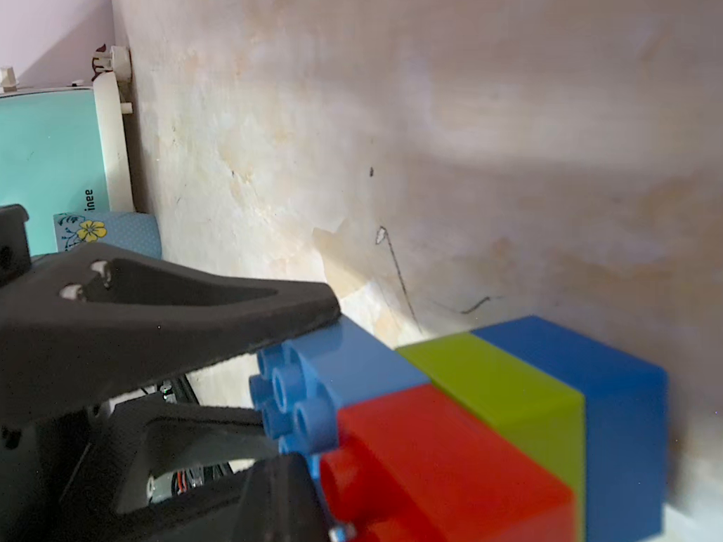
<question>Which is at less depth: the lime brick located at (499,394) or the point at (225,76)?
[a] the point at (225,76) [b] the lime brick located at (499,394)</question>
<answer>b</answer>
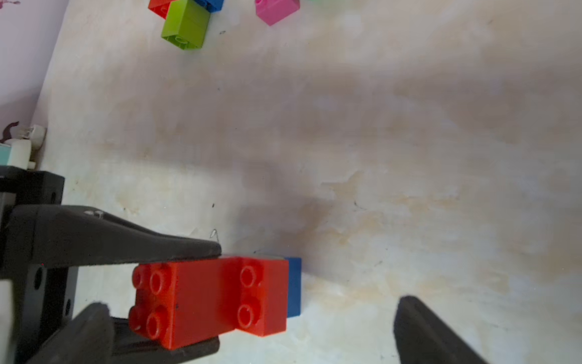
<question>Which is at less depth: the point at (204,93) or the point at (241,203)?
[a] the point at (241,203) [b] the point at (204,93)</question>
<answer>a</answer>
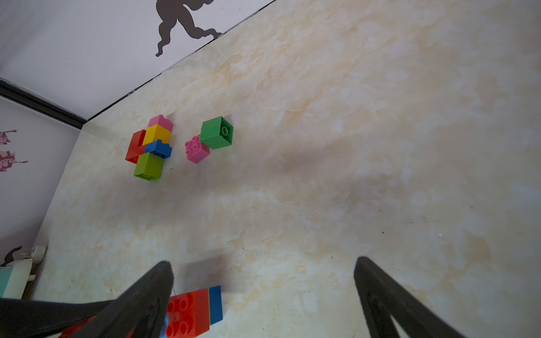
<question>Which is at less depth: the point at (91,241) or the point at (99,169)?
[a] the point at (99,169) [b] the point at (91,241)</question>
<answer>b</answer>
